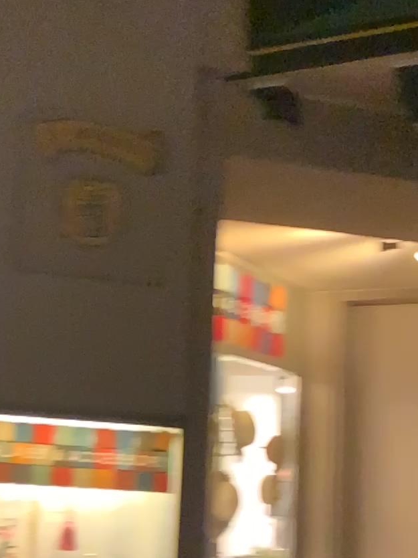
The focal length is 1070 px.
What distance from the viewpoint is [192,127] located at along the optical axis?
346cm

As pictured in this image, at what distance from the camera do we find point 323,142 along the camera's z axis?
12.0ft

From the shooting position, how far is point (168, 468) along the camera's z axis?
10.3 ft

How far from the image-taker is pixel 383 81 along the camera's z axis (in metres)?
3.46

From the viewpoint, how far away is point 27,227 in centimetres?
317

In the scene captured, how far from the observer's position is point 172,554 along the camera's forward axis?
10.3 ft

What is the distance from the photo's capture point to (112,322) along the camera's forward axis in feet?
10.4

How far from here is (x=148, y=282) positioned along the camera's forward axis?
10.7ft

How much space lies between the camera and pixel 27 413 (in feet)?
9.93
